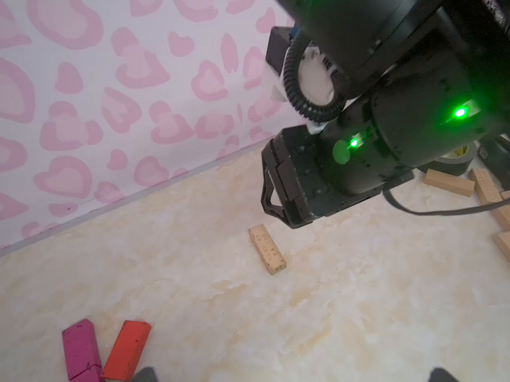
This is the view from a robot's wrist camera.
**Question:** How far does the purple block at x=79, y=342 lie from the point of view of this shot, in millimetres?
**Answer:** Looks like 327 mm.

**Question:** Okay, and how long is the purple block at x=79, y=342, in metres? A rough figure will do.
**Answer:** Maybe 0.06 m.

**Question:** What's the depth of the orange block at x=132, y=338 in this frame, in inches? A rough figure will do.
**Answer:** 13 in, roughly.

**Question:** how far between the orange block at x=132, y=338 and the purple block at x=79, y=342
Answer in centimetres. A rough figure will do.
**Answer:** Just about 6 cm.

